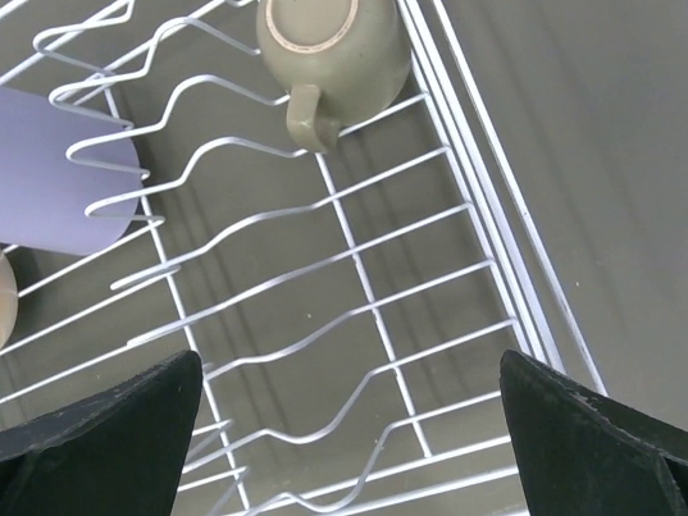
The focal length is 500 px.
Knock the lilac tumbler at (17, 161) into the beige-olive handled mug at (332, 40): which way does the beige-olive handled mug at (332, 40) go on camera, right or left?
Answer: right
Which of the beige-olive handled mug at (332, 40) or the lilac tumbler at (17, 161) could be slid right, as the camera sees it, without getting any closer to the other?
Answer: the beige-olive handled mug
